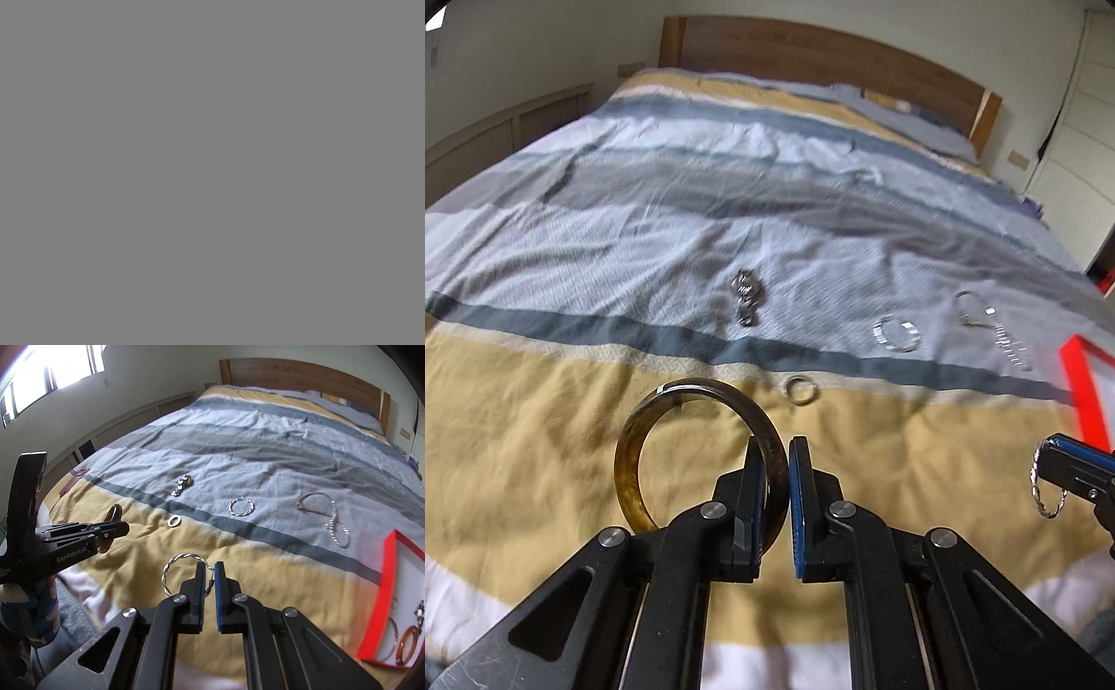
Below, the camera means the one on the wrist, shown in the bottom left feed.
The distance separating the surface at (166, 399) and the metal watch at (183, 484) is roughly 1722 mm.
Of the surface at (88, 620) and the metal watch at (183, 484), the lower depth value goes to the surface at (88, 620).
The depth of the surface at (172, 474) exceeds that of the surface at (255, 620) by 279 mm.
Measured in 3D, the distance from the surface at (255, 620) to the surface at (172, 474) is 334 mm.
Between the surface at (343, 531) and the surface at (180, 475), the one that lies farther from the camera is the surface at (180, 475).
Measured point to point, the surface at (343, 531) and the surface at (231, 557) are 189 mm apart.
